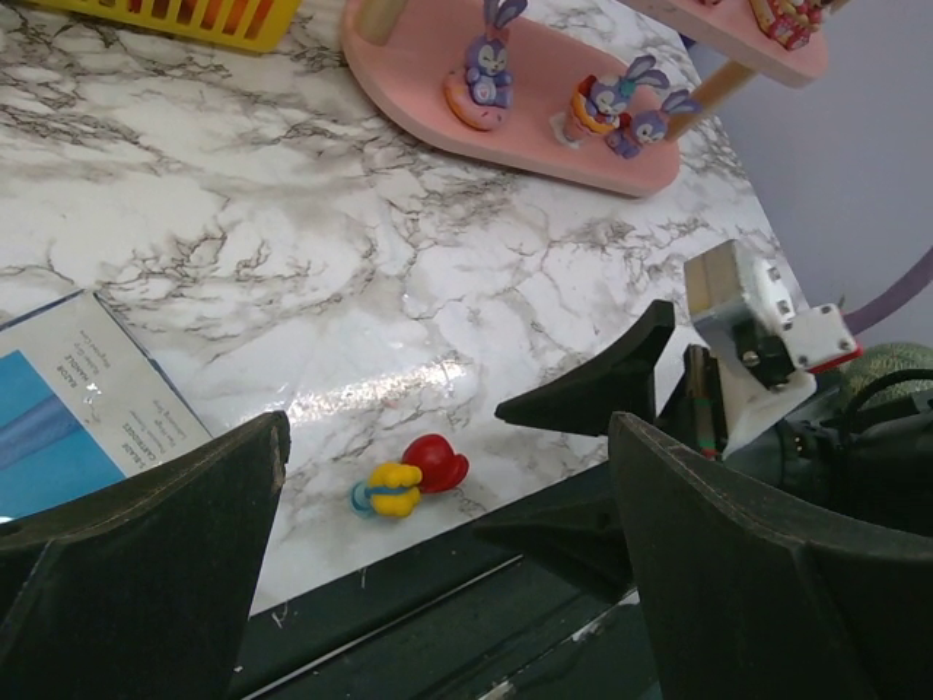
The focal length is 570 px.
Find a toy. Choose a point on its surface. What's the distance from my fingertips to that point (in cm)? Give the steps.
Where the fingertips would meet: pixel (445, 429), depth: about 14.9 cm
Toy: pixel (601, 98), depth: about 48.5 cm
Ahead = object depth - fingertip depth = 48.5 - 14.9 = 33.6 cm
Right of the fingertips: about 11.8 cm
Down from the fingertips: about -24.0 cm
Distance = sqrt(ahead^2 + right^2 + down^2) = sqrt(33.6^2 + 11.8^2 + (-24.0)^2) = 42.9 cm
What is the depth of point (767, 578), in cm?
7.1
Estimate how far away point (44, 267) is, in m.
0.304
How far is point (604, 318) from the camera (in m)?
0.528
